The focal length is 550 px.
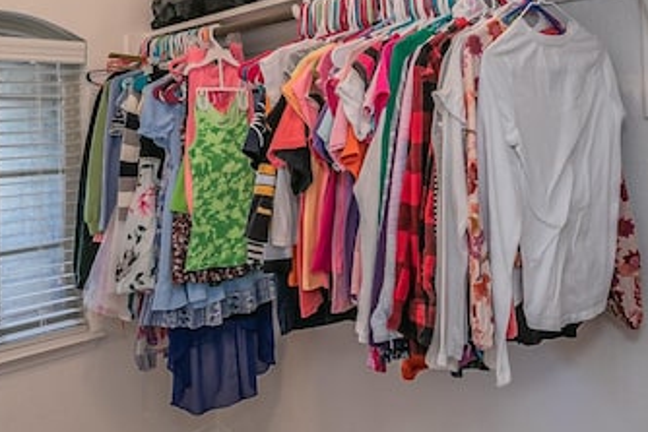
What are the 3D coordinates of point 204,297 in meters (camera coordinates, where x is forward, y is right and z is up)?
(1.62, -0.35, -0.22)

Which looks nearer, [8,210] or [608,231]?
[608,231]

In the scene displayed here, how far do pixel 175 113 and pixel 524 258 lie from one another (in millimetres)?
1066

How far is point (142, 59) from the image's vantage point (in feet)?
6.65

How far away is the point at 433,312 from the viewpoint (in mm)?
1020

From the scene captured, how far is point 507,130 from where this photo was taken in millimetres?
953

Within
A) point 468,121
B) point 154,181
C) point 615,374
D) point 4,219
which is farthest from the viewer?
point 4,219

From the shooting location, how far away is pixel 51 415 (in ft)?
7.13

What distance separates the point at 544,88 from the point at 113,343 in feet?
6.42

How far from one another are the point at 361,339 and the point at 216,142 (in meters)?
0.70

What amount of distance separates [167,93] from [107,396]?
4.45ft

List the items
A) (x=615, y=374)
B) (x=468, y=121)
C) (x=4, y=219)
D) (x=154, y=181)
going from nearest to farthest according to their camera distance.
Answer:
(x=468, y=121) → (x=615, y=374) → (x=154, y=181) → (x=4, y=219)

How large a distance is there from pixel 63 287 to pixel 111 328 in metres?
0.26

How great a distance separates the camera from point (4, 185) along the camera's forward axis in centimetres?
197

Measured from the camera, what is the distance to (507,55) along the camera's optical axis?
3.20ft

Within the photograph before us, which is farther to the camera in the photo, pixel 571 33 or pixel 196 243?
pixel 196 243

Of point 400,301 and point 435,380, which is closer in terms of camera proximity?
point 400,301

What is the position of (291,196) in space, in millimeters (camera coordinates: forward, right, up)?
(1287, -77, 51)

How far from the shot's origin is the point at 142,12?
7.23ft

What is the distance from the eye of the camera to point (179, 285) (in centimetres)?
159

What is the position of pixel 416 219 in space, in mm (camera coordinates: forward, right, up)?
(1024, 164, -1)

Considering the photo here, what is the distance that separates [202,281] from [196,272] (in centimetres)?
4

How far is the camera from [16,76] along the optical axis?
195 centimetres
